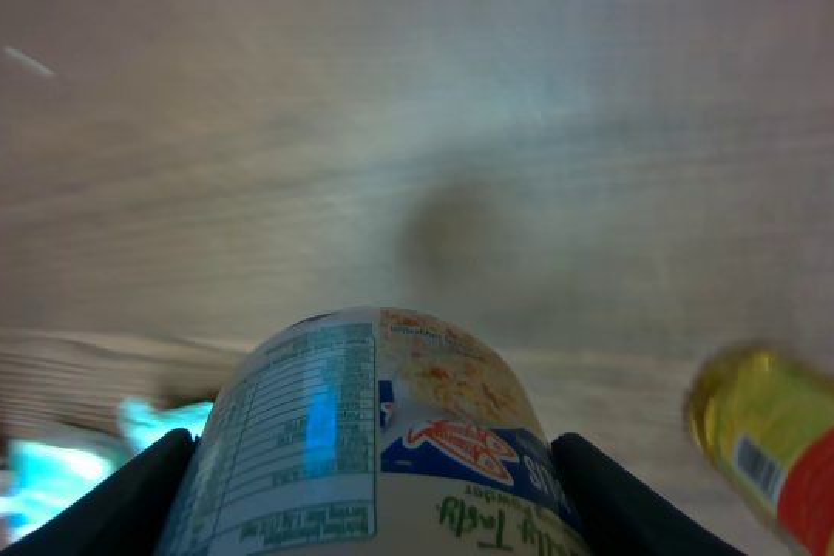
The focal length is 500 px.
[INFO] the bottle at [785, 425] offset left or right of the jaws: right by 16.2 centimeters
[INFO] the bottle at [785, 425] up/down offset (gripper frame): down by 6.8 centimeters
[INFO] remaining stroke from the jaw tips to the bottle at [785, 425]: 8.8 centimeters
